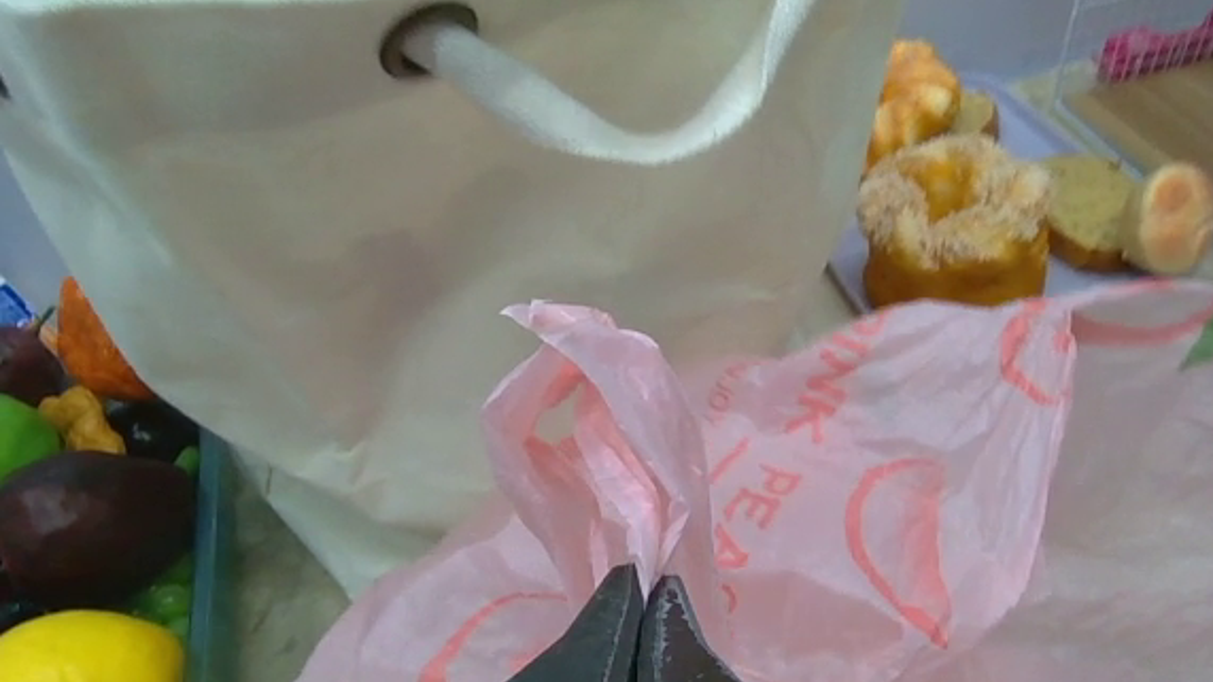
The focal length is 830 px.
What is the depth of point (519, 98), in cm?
21.9
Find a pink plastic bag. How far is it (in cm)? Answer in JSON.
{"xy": [1022, 525], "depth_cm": 26.3}
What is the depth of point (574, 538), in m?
0.17
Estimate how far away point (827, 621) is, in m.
0.26
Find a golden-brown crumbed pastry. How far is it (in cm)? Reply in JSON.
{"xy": [950, 207], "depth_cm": 51.8}
